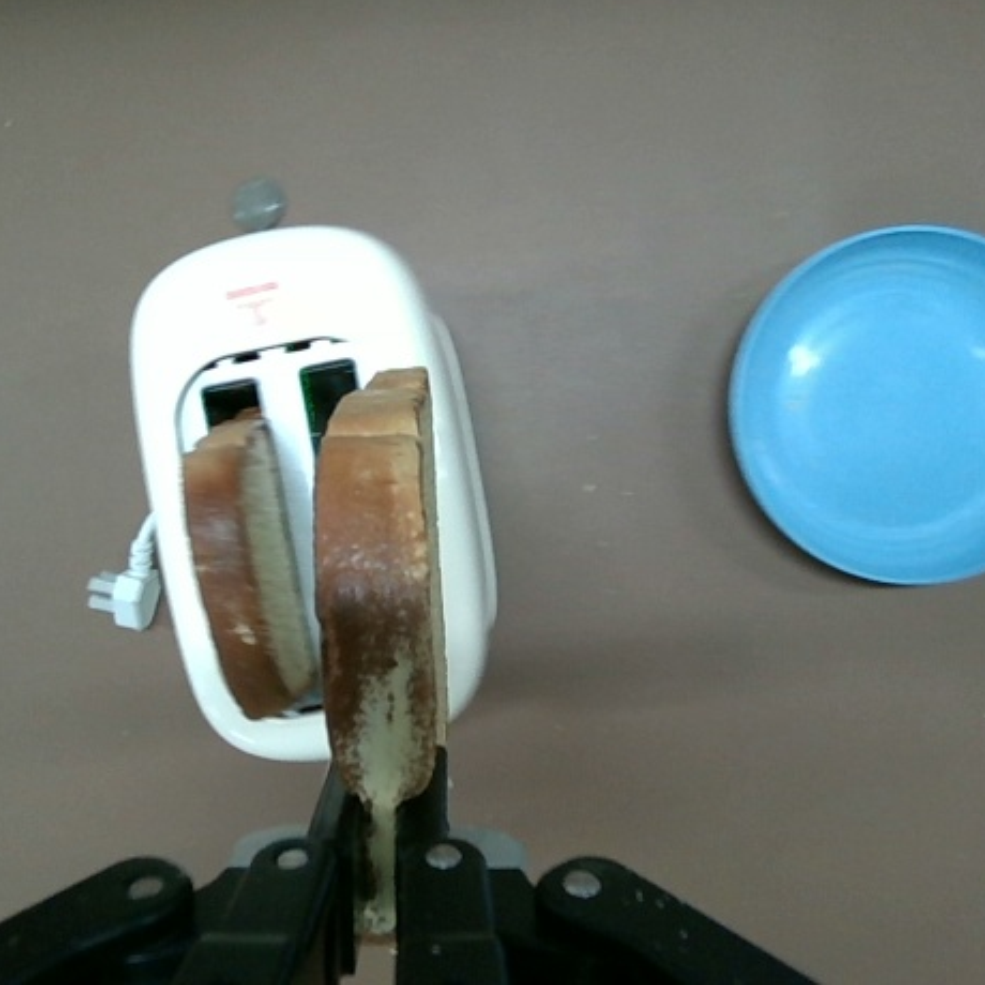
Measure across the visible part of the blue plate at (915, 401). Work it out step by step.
True size ~ 19.7 cm
Opposite edges: (916, 228), (916, 583)
Size in pixels = 583 - 228 = 355 px
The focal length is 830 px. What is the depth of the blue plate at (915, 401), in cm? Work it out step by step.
Distance from the camera = focal length * true size / size in pixels = 830 * 19.7 / 355 = 46.1 cm
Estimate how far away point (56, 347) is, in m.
0.505
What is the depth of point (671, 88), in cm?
48.1
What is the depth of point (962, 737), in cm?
47.8
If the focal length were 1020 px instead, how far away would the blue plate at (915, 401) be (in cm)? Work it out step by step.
Distance from the camera = focal length * true size / size in pixels = 1020 * 19.7 / 355 = 56.6 cm
